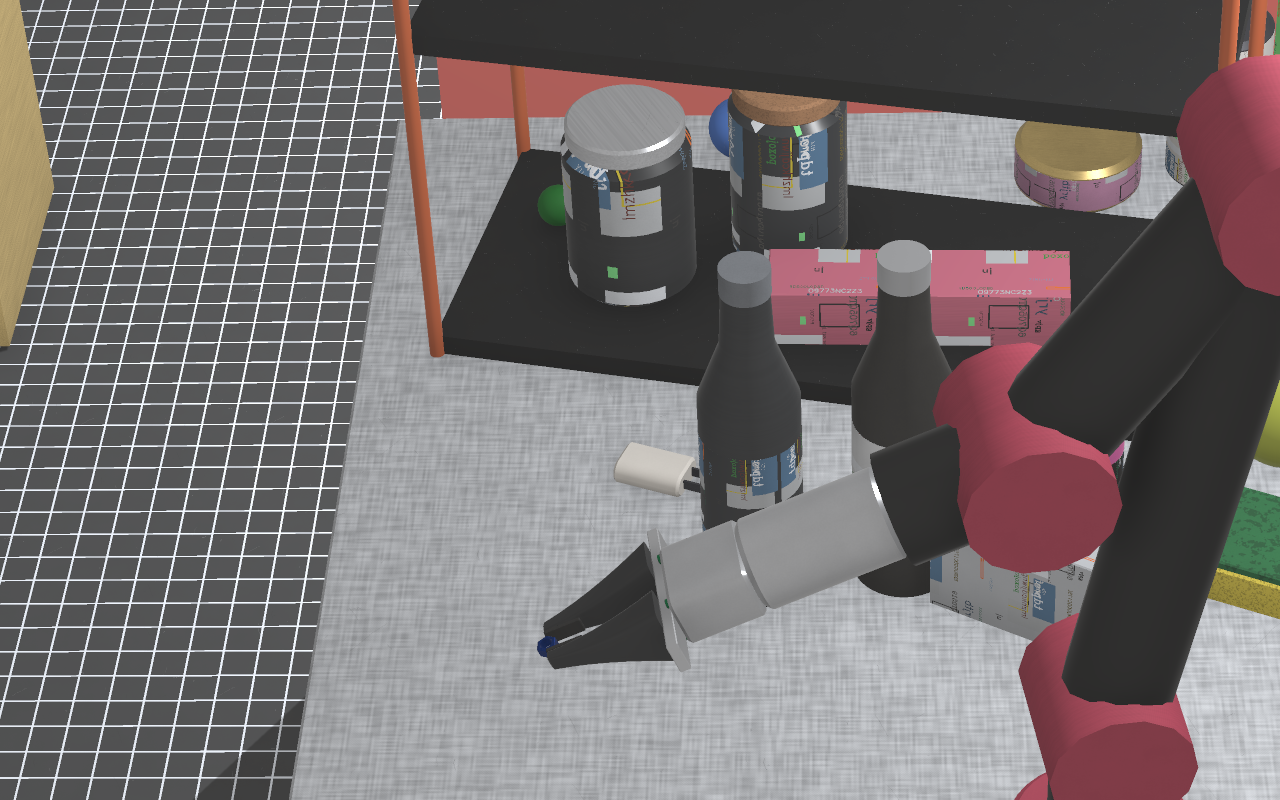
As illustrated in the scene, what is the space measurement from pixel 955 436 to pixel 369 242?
6.026 feet

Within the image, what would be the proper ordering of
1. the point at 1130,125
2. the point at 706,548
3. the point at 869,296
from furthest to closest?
the point at 869,296 > the point at 1130,125 > the point at 706,548

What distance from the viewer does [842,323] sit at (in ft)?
7.391

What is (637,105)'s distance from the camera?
2261mm

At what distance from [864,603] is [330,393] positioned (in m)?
1.304

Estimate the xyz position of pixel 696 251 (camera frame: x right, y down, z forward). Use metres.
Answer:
(0.037, -0.098, 2.346)

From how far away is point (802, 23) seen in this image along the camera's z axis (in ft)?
6.991

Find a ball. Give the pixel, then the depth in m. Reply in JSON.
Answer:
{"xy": [552, 205], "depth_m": 2.356}

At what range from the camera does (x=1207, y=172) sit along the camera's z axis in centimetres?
162.8

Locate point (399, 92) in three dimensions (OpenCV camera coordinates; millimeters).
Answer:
(-250, -320, 3702)

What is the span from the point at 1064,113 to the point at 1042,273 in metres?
0.206

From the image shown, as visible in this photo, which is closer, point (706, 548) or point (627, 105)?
point (706, 548)

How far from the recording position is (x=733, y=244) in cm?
235.0

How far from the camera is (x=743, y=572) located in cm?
173.9

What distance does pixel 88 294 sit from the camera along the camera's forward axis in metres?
3.462

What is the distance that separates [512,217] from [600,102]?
14.9 cm

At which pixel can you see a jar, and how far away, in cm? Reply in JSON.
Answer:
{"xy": [628, 195], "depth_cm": 223.9}

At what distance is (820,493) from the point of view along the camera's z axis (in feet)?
5.722

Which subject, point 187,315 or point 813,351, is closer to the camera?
point 813,351
